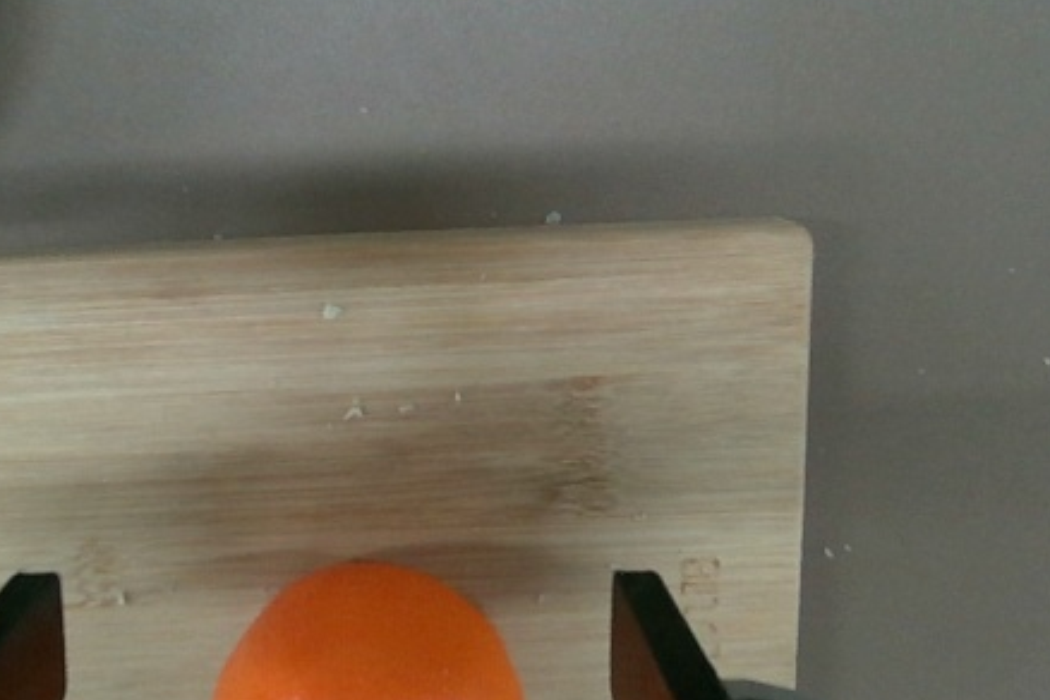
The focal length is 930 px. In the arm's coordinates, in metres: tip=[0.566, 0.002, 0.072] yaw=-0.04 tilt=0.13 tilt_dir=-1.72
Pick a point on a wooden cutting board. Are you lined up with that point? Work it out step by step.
Wooden cutting board: pixel (346, 401)
Going straight down, the gripper lands at: (359, 436)
Offset right in the image ≈ -0.003 m
Offset up in the image ≈ 0.009 m
Image right, in the arm's axes = (cos(yaw), sin(yaw)) = (cos(-0.04), sin(-0.04)) = (0.999, -0.040)
Image up, in the arm's axes = (-sin(yaw), cos(yaw)) = (0.040, 0.999)
Move = offset right × image right + offset up × image up = -0.003 × (0.999, -0.040) + 0.009 × (0.040, 0.999) = (-0.003, 0.009) m
Target = tip + move = (0.566, 0.002) + (-0.003, 0.009) = (0.563, 0.011) m
Distance to move = √((-0.003)² + 0.009²) = 0.009 m
Lined up (within 0.02 m)? 0.009 < 0.02, so yes
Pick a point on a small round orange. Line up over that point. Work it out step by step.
Small round orange: pixel (370, 684)
Going straight down, the gripper lands at: (359, 436)
Offset right in the image ≈ 0.003 m
Offset up in the image ≈ -0.033 m
Image right, in the arm's axes = (cos(yaw), sin(yaw)) = (cos(-0.04), sin(-0.04)) = (0.999, -0.040)
Image up, in the arm's axes = (-sin(yaw), cos(yaw)) = (0.040, 0.999)
Move = offset right × image right + offset up × image up = 0.003 × (0.999, -0.040) + (-0.033) × (0.040, 0.999) = (0.002, -0.033) m
Target = tip + move = (0.566, 0.002) + (0.002, -0.033) = (0.568, -0.031) m
Distance to move = √(0.002² + (-0.033)²) = 0.033 m
Already lined up (within 0.02 m)? 0.033 ≥ 0.02, so no
